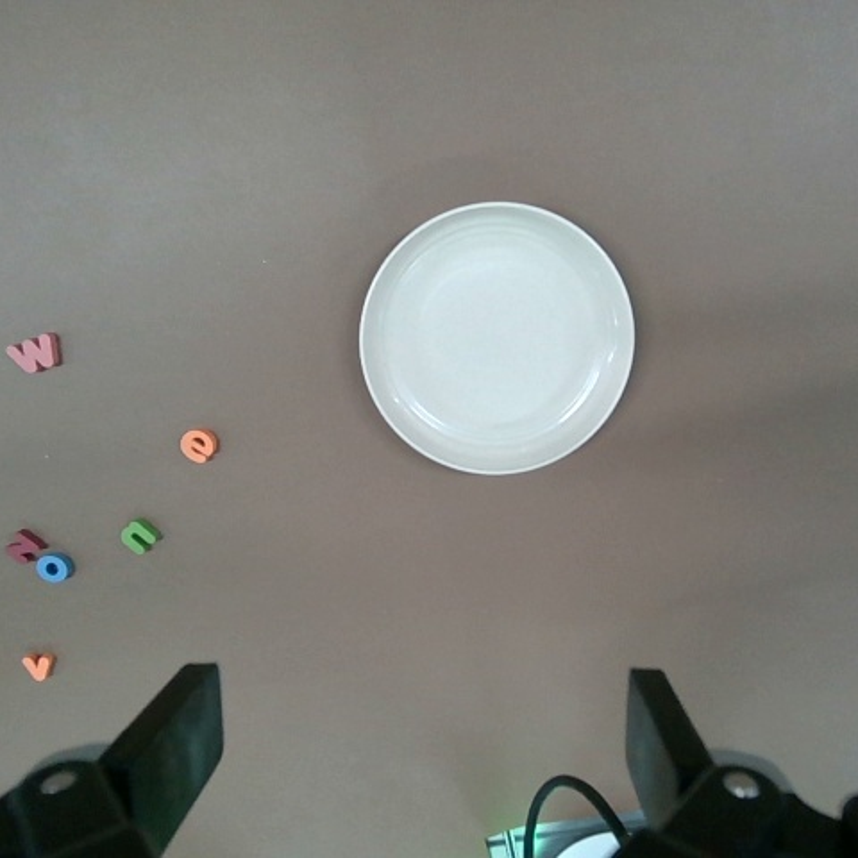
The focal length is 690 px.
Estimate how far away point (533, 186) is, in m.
0.49
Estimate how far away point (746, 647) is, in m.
0.60
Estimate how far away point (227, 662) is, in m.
0.61
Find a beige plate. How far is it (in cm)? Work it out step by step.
Position in the image: (496, 338)
Edges: (361, 312), (631, 366)
Apparent size = sqrt((631 - 361)^2 + (366 - 312)^2) = 275 px
Real size ≈ 19.9 cm
Depth = focal length * real size / apparent size = 690 * 19.9 / 275 = 49.9 cm
